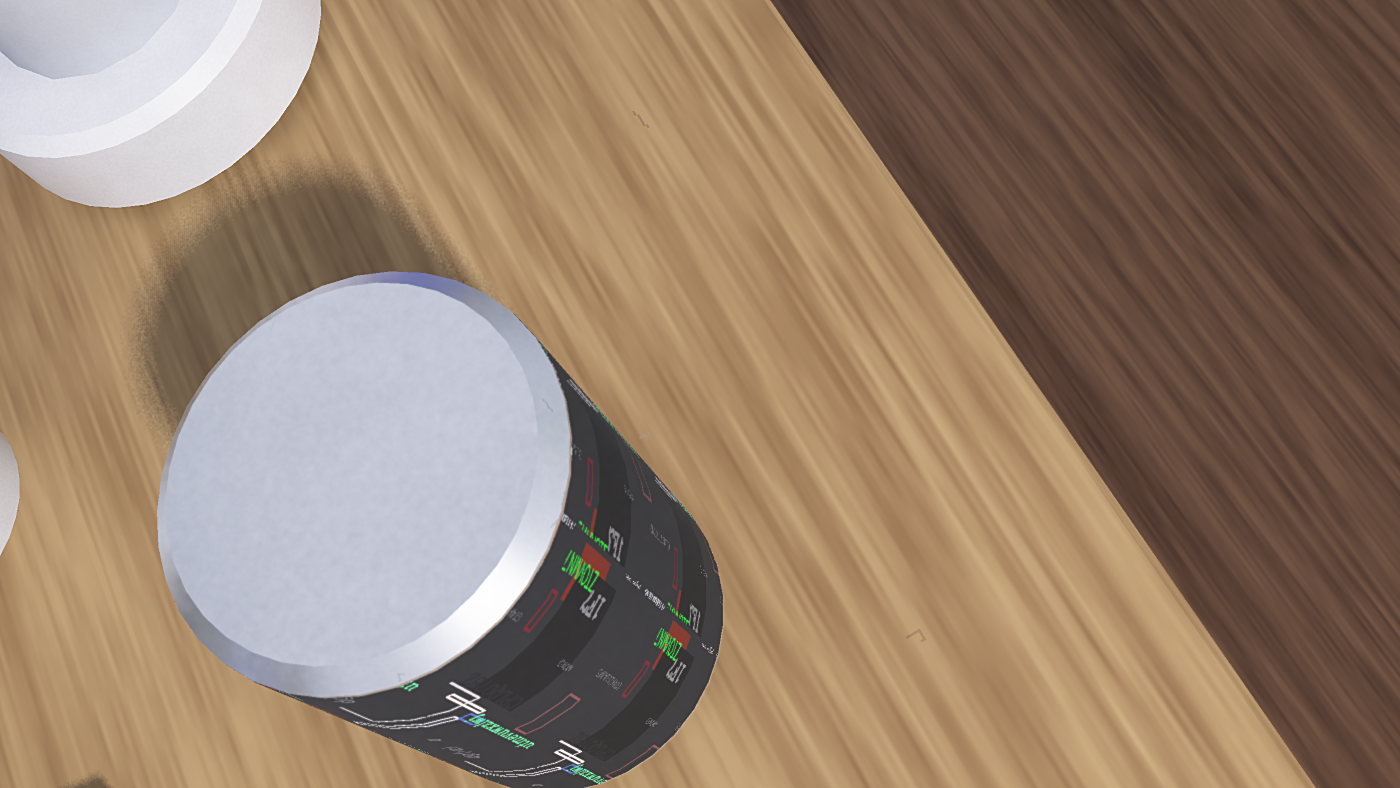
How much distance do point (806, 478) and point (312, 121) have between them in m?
0.172

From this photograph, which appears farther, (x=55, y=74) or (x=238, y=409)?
(x=55, y=74)

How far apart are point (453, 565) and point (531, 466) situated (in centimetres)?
2.0

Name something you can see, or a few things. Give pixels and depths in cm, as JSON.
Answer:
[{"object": "can", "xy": [437, 537], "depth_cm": 26.1}]

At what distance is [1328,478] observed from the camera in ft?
3.146

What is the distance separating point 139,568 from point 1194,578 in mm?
700

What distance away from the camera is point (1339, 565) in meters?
0.940

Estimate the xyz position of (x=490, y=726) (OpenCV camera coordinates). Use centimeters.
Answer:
(-3.7, 5.8, 29.1)

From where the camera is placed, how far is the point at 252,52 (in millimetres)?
420

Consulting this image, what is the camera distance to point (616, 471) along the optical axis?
291 millimetres

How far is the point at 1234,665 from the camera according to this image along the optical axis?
0.934 metres

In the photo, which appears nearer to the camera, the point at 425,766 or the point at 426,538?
the point at 426,538

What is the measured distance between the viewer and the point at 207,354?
0.421 meters

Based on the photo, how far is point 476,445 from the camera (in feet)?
0.871

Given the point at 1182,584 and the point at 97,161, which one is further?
the point at 1182,584

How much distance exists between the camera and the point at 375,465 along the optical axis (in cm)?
26.9

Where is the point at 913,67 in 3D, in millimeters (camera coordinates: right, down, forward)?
(146, -223, 1131)
